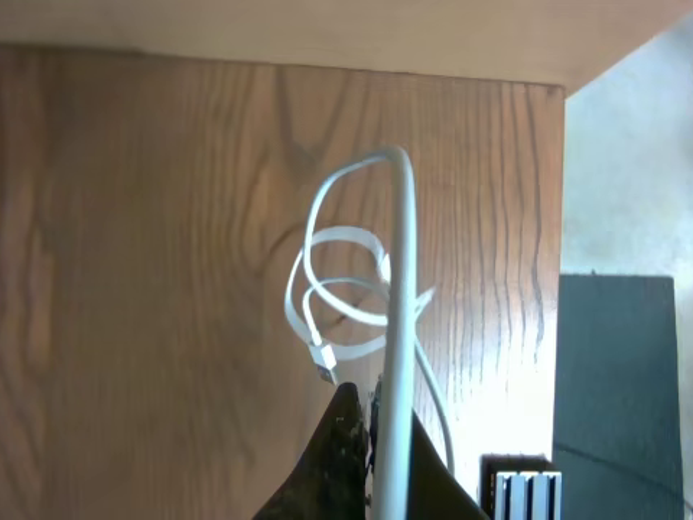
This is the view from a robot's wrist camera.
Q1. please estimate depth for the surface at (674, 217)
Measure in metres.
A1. 1.286 metres

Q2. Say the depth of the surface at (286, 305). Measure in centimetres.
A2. 41.4 centimetres

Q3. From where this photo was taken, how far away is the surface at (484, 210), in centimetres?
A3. 42.5 centimetres

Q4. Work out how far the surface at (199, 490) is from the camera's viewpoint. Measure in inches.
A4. 16.1 inches

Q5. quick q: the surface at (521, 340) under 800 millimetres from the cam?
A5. Yes

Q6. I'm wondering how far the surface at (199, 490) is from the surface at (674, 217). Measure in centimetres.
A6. 140.8 centimetres

